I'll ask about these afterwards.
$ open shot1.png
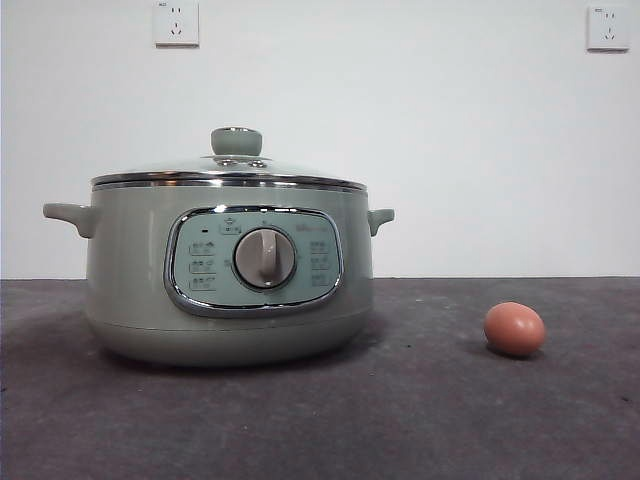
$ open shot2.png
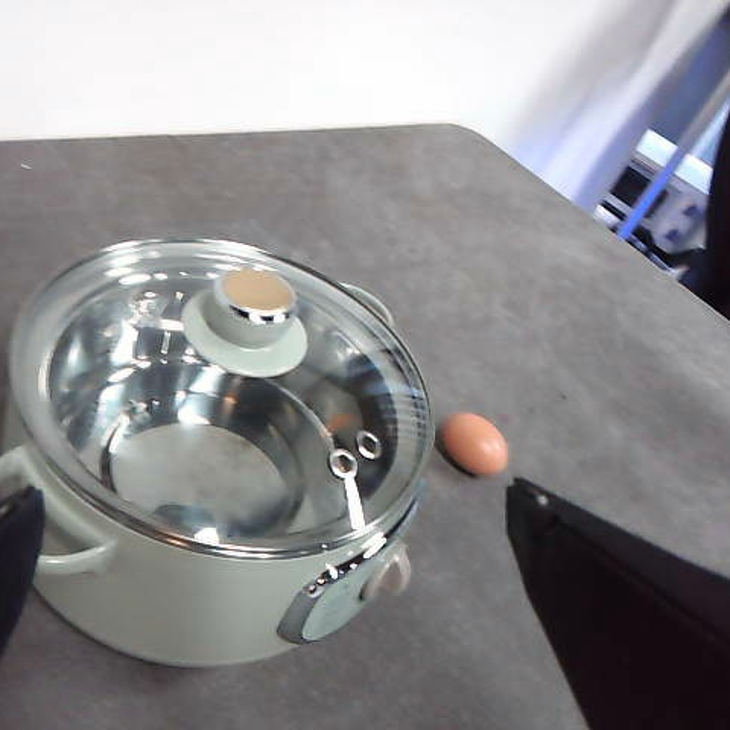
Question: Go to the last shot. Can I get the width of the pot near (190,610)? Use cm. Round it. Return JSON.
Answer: {"answer_cm": 21}

